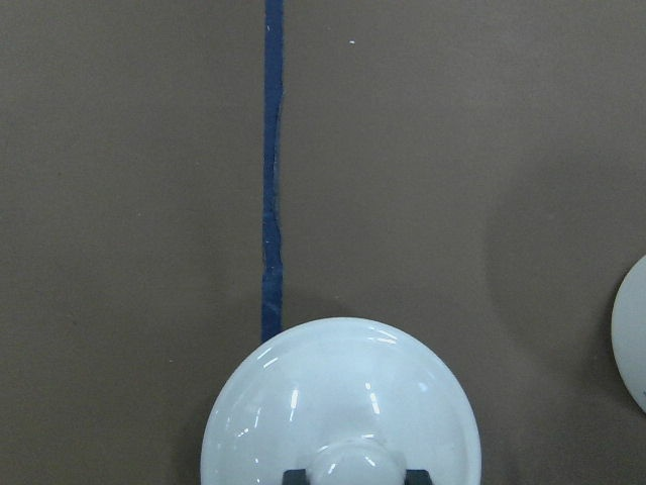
Seen from the camera, point [418, 112] lies at a depth of ten inches.
The distance from point [607, 27] to point [278, 226] is nine inches.
The straight-line distance between point [637, 156] and point [447, 284] is five inches.
The vector from point [418, 112] to point [76, 303] has a length of eight inches.
Point [607, 27] appears at a camera distance of ten inches.
Point [278, 226] appears at a camera distance of nine inches.
From where the picture was taken, point [447, 284] is about nine inches away.
Measured from the camera, point [637, 156] is ten inches away.
